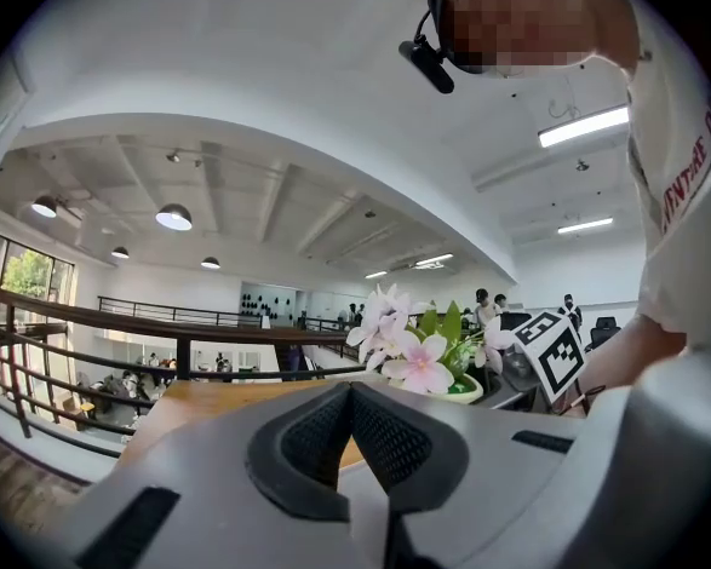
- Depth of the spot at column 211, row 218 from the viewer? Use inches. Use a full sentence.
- The estimated depth of the spot at column 211, row 218 from the camera is 161.5 in.
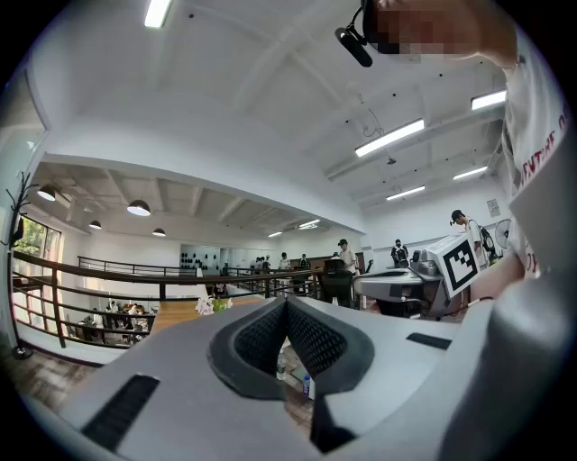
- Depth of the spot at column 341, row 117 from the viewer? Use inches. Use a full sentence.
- The estimated depth of the spot at column 341, row 117 from the camera is 81.2 in.
